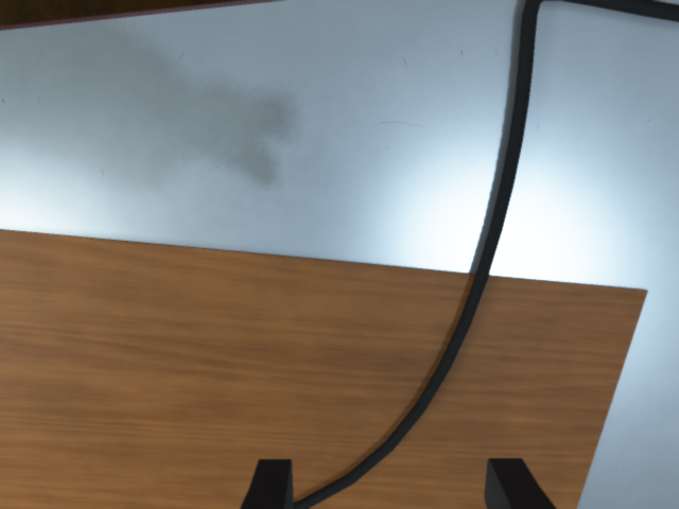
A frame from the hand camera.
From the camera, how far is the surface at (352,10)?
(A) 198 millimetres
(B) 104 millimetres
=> A
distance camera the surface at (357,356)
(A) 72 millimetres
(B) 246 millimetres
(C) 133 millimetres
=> B
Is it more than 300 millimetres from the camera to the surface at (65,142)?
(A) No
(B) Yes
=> A
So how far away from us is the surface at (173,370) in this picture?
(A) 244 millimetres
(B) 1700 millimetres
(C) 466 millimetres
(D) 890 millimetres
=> A
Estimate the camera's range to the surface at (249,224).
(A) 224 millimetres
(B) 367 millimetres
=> A
